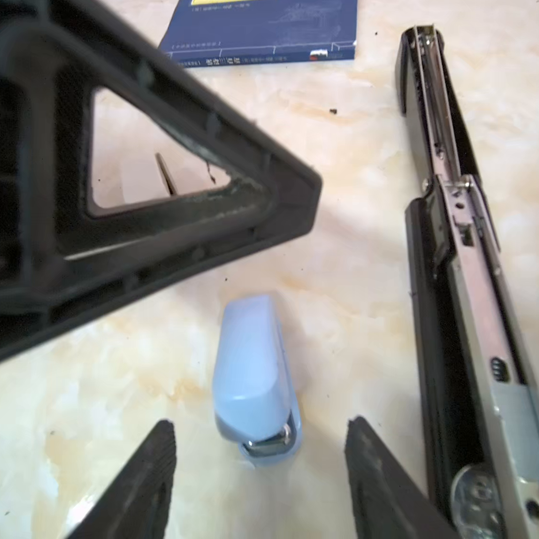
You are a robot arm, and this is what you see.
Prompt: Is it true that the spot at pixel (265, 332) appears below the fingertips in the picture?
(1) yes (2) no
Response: 2

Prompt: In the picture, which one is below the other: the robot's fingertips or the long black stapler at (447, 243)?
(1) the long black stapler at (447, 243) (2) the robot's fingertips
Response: 2

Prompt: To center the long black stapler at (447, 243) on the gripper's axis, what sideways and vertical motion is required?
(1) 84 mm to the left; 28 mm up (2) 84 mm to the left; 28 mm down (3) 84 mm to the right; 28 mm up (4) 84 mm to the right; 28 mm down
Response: 3

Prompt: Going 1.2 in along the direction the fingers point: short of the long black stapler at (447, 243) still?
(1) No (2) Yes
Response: 2

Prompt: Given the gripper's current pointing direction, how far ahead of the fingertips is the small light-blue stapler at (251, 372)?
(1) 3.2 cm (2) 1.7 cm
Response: 2

